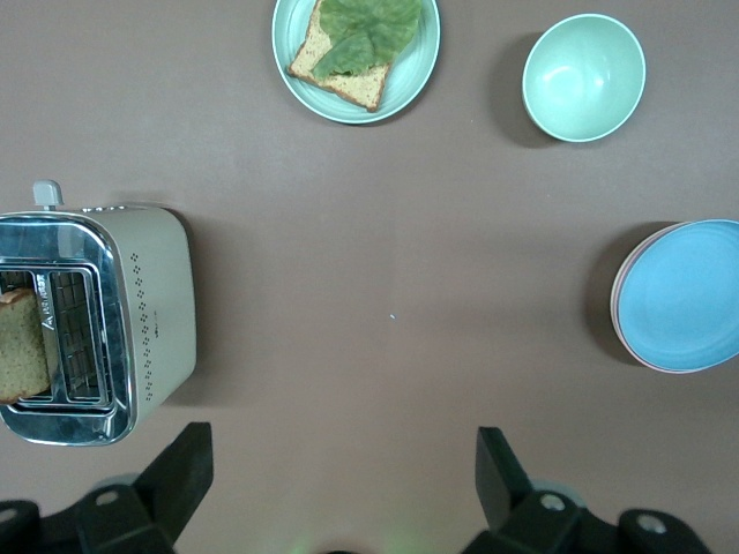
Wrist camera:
The toaster seen at x=109, y=271 lies roughly 14.7 inches from the fingertips.
